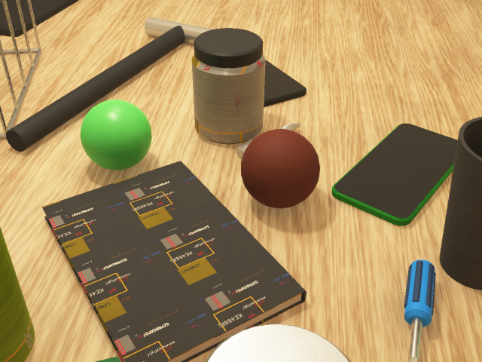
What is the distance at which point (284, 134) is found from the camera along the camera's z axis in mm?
459

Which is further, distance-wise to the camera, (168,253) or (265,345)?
(168,253)

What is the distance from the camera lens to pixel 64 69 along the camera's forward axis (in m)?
0.715

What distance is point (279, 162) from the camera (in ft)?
1.459

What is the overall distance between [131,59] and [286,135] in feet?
1.005

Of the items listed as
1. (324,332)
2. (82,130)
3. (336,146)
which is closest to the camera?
(324,332)

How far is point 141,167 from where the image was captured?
1.767 feet

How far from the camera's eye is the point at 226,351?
0.236 meters

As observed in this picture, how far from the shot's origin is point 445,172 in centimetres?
52.2

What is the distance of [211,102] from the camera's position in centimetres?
54.2

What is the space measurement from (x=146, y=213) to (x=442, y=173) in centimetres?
27.9

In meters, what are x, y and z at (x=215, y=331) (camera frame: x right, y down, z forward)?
(-0.017, 0.100, 0.366)

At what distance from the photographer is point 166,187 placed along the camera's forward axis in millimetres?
494

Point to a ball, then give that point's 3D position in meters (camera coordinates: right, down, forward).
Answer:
(280,168), at (0.032, -0.010, 0.444)

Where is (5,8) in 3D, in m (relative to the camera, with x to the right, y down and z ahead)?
(-0.261, -0.191, 0.607)

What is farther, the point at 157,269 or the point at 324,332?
the point at 157,269

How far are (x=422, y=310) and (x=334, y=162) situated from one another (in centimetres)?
20.7

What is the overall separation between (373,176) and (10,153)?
36.1cm
